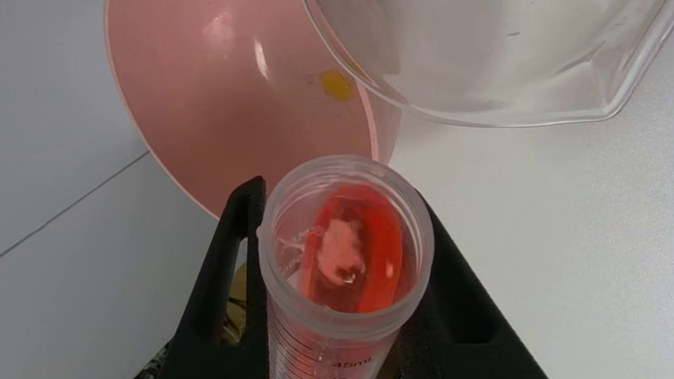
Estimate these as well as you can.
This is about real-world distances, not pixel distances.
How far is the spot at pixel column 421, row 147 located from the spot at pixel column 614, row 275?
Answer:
114 millimetres.
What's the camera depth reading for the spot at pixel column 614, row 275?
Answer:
255 millimetres.
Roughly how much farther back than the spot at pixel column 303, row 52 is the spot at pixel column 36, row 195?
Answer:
68 millimetres.
